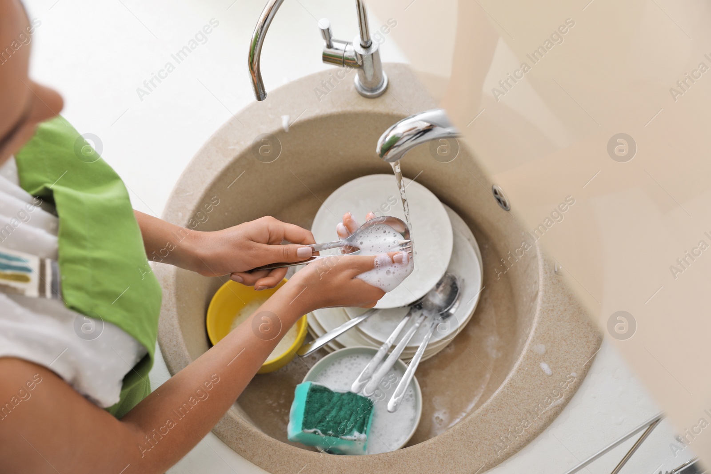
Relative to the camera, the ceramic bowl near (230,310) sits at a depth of 85.2 centimetres.
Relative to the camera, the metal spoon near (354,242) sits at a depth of 78.7 centimetres.
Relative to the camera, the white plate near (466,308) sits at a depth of 82.3 centimetres.
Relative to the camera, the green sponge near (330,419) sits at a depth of 72.7 centimetres.
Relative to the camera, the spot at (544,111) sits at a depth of 56.8 centimetres.
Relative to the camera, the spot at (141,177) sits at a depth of 82.3 centimetres.
